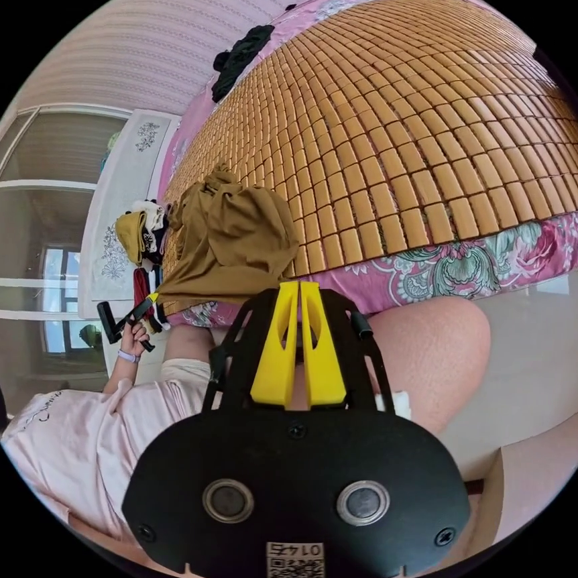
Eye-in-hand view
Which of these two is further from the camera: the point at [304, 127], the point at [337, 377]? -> the point at [304, 127]
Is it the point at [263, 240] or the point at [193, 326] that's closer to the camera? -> the point at [263, 240]
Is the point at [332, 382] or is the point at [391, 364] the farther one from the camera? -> the point at [391, 364]
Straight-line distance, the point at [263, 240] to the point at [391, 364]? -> 22.1 cm
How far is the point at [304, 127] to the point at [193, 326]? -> 65.1 cm
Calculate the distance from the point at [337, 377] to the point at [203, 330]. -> 62.9 cm
